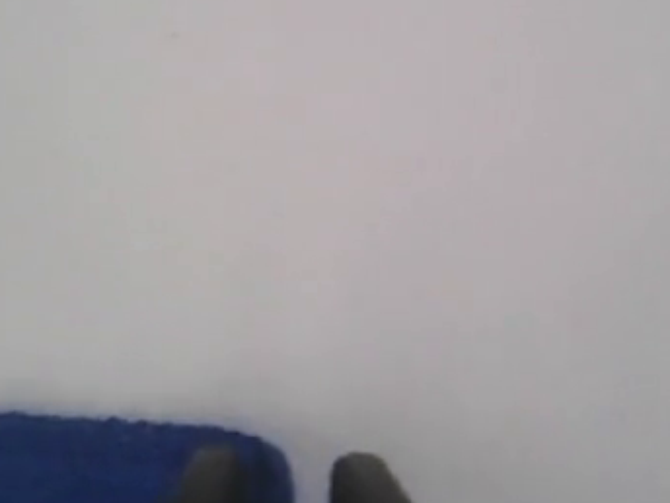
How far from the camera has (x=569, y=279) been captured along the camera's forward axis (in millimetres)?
153

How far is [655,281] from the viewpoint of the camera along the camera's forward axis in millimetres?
152

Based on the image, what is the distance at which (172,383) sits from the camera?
0.152 meters

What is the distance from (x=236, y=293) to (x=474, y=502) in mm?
49

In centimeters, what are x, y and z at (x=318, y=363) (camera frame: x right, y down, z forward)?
(-0.3, 1.8, 15.2)

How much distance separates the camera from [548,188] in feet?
0.513

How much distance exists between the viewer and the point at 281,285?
0.155 meters

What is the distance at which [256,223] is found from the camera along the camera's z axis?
15.7cm

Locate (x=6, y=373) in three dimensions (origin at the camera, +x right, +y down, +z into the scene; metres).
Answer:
(-0.053, 0.020, 0.154)

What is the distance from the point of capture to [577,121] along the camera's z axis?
15.8 centimetres

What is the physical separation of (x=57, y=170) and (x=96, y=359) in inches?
1.30

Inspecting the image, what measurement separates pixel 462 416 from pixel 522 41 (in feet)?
0.204

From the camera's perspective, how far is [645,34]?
6.34 inches

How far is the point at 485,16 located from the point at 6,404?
101 millimetres

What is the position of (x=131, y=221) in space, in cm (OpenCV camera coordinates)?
(-3.4, -0.5, 15.8)

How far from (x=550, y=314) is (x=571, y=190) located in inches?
0.81

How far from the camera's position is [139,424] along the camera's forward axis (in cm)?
14.5

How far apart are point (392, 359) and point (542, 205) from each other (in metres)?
0.034
